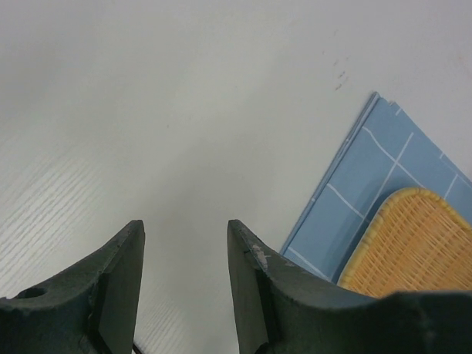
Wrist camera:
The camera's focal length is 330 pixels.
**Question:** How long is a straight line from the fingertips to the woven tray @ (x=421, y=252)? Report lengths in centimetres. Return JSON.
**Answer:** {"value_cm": 35.8}

